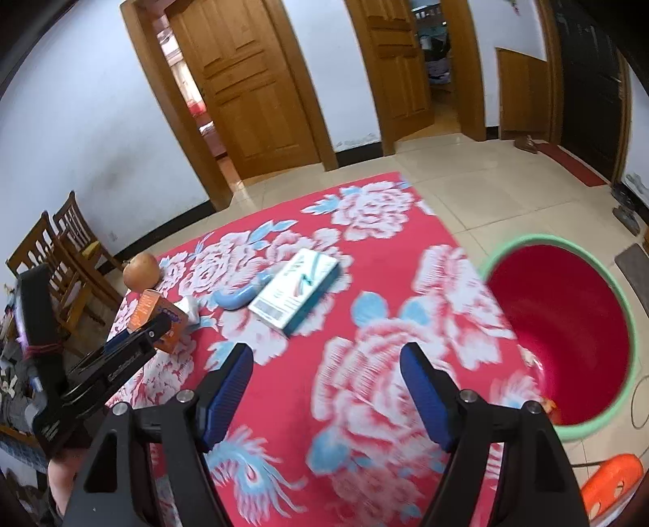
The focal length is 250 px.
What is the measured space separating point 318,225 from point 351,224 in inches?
1.78

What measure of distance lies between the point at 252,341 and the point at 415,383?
0.17 metres

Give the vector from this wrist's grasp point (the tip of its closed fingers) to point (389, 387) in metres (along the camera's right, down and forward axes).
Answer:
(0.046, 0.042, 0.040)

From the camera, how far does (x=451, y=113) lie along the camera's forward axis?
84.25 inches

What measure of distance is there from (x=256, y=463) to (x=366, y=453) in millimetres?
86

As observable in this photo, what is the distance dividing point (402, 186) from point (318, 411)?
0.31 m

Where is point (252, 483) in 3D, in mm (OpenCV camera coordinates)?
(-56, 156, 139)

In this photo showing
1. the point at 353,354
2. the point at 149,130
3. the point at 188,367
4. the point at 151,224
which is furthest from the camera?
the point at 151,224

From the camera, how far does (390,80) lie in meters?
1.44

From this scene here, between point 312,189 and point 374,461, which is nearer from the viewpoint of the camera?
point 374,461

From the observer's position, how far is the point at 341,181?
1532 mm

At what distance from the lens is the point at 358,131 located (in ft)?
4.89

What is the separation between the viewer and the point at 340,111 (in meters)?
1.37

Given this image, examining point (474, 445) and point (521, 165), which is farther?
point (521, 165)

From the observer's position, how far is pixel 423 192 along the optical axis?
1.24m

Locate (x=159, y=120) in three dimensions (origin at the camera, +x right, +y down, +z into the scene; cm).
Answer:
(-111.8, -108.7, 112.8)

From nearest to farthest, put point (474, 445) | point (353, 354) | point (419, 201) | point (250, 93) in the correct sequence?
1. point (474, 445)
2. point (353, 354)
3. point (419, 201)
4. point (250, 93)

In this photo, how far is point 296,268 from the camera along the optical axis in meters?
0.25

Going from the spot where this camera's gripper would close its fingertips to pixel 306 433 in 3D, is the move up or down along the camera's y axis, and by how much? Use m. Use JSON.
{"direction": "down", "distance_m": 0.077}

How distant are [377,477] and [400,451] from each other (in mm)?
24

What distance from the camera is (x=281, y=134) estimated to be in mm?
1670

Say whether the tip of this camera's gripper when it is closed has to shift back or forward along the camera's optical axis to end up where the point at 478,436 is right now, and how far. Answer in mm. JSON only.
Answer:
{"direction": "back", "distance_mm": 77}

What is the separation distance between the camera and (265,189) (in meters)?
1.78

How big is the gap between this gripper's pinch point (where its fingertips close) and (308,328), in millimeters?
95

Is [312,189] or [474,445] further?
[312,189]

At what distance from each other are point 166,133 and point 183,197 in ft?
1.79

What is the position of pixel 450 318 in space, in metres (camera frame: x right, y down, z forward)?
(0.105, 0.031, 0.190)
